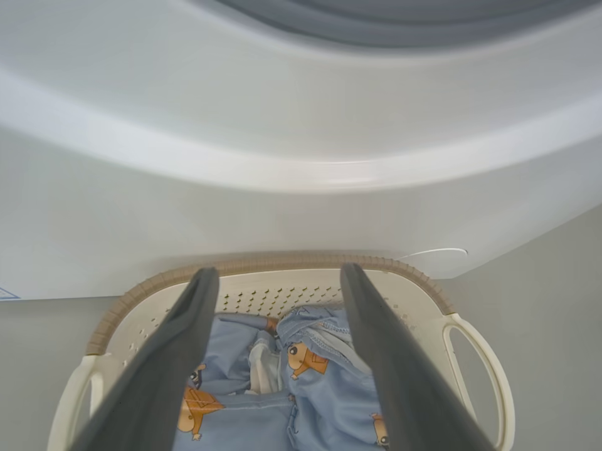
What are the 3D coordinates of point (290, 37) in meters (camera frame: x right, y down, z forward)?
(-0.005, -0.077, 0.124)

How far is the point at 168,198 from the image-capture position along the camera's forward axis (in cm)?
18.1

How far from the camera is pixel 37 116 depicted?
124mm

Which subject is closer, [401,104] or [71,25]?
[71,25]

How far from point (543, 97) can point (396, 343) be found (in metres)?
0.19

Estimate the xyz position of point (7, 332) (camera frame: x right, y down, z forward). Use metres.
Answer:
(-0.303, 0.112, 0.300)

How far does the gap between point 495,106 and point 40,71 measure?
226 mm

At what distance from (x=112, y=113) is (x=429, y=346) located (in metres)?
0.31

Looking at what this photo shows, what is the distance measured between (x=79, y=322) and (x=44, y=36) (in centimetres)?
31.9

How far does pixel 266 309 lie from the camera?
33.6 cm

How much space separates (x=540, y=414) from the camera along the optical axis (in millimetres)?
411

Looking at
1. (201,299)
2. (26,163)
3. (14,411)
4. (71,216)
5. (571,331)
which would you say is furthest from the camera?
(571,331)

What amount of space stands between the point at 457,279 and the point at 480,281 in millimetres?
43

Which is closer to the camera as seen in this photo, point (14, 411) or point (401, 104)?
point (401, 104)

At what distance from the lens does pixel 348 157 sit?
0.654 feet

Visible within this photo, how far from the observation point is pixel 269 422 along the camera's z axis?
273 mm

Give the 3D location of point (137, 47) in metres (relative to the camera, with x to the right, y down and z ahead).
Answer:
(-0.063, -0.068, 0.113)

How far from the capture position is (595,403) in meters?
0.44

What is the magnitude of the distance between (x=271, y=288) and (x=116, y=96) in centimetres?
21.4

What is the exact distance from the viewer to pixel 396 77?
15.4cm

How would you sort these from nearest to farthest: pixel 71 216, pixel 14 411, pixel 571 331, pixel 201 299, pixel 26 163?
pixel 201 299
pixel 26 163
pixel 71 216
pixel 14 411
pixel 571 331

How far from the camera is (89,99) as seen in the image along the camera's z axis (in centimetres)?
12.5
